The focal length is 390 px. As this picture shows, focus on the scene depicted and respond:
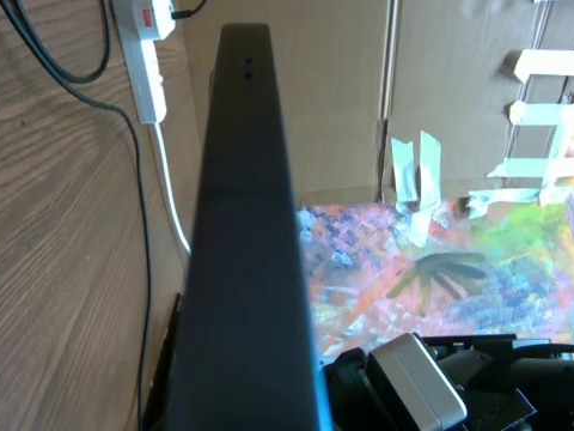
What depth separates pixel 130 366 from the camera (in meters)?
0.41

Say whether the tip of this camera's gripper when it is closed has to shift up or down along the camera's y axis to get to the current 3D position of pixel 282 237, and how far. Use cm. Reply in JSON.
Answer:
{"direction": "up", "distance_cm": 3.0}

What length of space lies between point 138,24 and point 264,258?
0.45m

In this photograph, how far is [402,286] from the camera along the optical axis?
1.21 meters

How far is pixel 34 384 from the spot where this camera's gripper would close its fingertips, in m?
0.23

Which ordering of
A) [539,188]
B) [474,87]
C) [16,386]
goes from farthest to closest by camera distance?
[539,188] → [474,87] → [16,386]

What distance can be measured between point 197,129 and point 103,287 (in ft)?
1.94

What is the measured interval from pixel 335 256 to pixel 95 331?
85.6cm

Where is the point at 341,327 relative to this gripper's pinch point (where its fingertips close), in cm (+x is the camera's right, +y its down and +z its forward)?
(18.3, 32.8, 118.1)

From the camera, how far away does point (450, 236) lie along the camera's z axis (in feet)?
3.71

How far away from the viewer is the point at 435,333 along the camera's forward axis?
4.315ft

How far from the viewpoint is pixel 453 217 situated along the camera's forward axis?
3.601 feet

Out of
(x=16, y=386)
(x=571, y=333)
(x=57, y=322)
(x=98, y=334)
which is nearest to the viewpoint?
(x=16, y=386)

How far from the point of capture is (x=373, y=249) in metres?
1.13

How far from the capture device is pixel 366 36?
33.09 inches

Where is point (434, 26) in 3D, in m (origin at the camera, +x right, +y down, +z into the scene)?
(0.310, -0.398, 0.845)

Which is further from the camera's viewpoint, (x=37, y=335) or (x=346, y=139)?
(x=346, y=139)

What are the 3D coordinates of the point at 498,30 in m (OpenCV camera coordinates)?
(0.446, -0.393, 0.860)

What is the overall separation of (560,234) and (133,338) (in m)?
1.19

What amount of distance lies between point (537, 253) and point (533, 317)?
261 millimetres

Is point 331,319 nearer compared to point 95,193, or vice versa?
point 95,193

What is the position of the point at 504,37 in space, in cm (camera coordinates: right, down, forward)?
(46.3, -38.1, 87.0)

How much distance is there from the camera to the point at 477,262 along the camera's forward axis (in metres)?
1.19

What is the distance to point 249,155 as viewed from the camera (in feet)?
0.26

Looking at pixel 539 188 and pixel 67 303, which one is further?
pixel 539 188

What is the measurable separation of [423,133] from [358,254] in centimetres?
37.5

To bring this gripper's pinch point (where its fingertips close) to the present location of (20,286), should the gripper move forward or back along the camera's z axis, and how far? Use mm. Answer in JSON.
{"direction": "forward", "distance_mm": 143}
